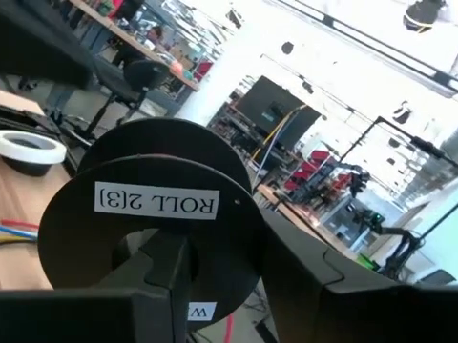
Question: If a lamp at the camera lit two equally pale objects, which would get more light, the round black plastic spool seen at (81, 234) or the matt black plastic spool seen at (32, 170)?
Answer: the round black plastic spool

Question: Measuring distance in pixels from the image's bottom edge, which of the matt black plastic spool seen at (32, 170) or the round black plastic spool seen at (81, 234) is closer?
Answer: the round black plastic spool

Question: To guide a person at the camera from the white label seen at (121, 198) to the matt black plastic spool seen at (32, 170), do I say go right or left?
Answer: left

Question: Were the matt black plastic spool seen at (32, 170) and the white label seen at (121, 198) swapped, would the camera then see the matt black plastic spool seen at (32, 170) to the left or right of the white label seen at (121, 198)?
Answer: right

